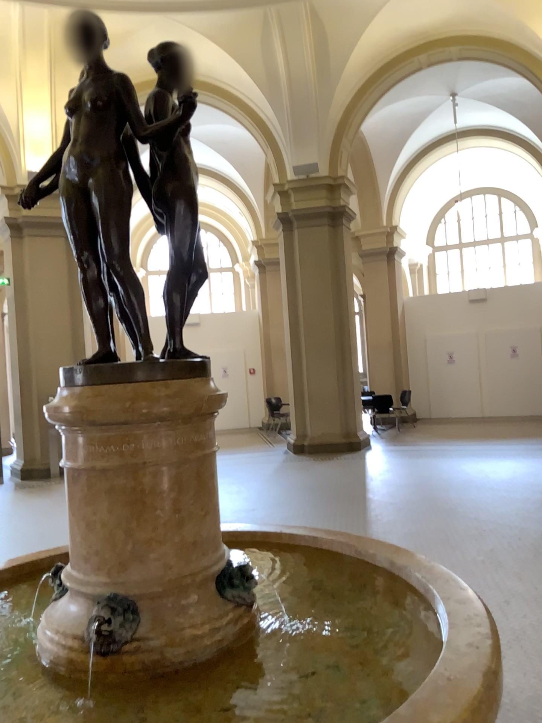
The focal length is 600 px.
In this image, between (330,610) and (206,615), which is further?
(330,610)

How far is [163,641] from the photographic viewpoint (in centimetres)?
154

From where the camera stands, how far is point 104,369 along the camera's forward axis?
5.42 feet

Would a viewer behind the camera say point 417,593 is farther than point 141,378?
Yes

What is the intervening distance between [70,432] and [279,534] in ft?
3.94

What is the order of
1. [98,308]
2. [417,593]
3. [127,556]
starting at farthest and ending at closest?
[417,593], [98,308], [127,556]

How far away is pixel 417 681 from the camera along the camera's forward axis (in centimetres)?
152

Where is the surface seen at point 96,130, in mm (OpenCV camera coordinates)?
(-481, -626, 1639)

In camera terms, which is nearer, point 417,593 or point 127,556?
point 127,556

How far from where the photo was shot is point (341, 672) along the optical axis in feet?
5.42

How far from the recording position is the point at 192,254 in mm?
1826

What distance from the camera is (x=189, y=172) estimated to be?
5.83 ft

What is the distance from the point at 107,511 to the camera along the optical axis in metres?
1.62

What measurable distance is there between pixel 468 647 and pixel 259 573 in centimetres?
68

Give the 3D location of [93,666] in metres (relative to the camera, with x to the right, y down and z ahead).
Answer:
(-0.45, 0.77, 1.51)

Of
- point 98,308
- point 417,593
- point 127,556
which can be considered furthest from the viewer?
point 417,593

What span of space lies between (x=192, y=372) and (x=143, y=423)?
22cm

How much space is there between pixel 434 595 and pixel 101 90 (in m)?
1.74

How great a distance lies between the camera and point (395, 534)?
459 centimetres

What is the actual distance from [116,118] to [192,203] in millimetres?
310

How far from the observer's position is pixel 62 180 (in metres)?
1.68

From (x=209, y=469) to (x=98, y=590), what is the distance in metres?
0.44

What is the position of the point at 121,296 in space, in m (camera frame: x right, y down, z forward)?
(-0.43, -0.18, 1.72)
